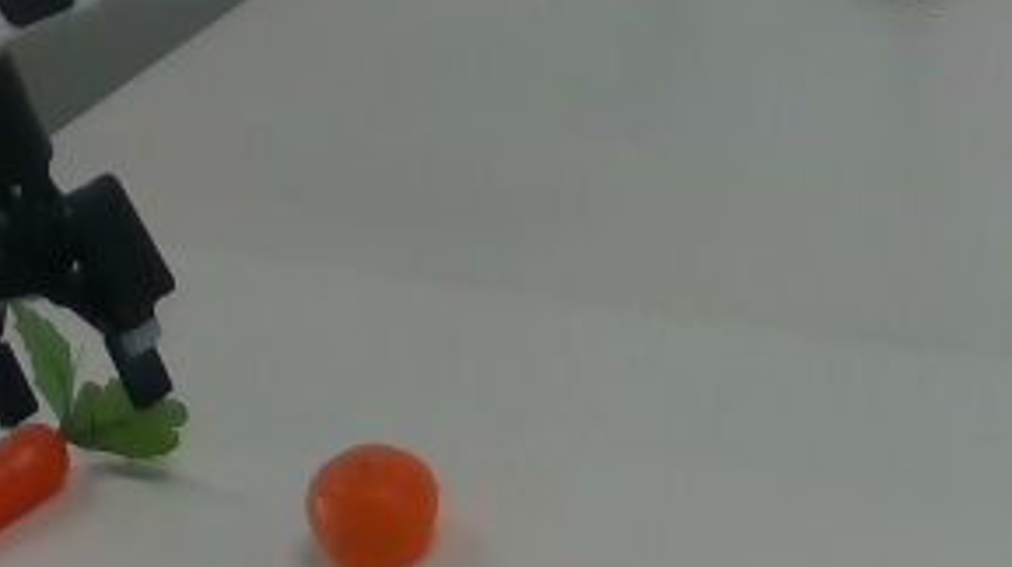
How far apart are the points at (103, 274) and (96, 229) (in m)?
0.021
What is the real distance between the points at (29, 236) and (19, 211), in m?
0.012
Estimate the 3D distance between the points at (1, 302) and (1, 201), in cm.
5.6
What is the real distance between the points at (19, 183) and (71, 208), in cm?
3.2
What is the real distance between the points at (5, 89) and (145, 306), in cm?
11.2
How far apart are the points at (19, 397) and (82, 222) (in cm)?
13.7
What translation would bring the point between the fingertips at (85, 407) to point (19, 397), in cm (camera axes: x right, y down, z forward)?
-3.8, -0.5, 2.3
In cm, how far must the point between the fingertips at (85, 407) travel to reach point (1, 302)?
6.3
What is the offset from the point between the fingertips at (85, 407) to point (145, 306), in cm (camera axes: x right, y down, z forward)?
4.1, -4.5, -5.9
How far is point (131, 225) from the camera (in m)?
0.934
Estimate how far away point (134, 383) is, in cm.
95.5
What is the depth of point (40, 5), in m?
0.911
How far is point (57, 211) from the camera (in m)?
0.932
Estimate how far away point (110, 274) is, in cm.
92.4
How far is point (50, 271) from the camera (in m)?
0.942
